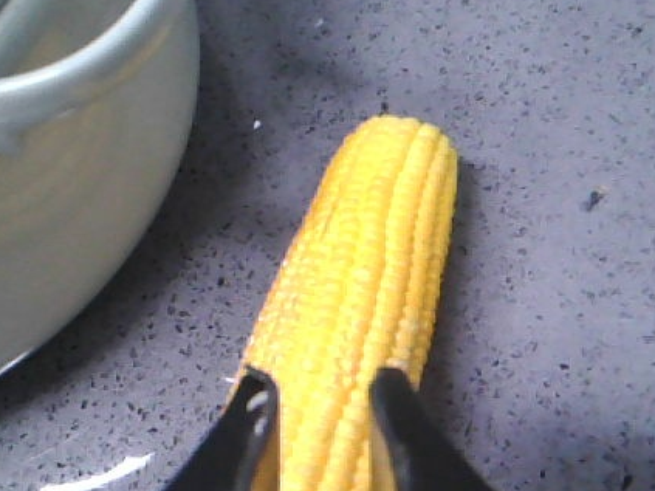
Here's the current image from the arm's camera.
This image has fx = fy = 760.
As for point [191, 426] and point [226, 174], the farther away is point [226, 174].
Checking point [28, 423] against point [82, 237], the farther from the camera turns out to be point [28, 423].
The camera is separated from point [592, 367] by 24 centimeters.
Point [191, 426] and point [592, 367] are 13 centimeters apart.
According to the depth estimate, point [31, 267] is 21 centimeters from the camera.
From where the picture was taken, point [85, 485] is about 24 centimeters away.
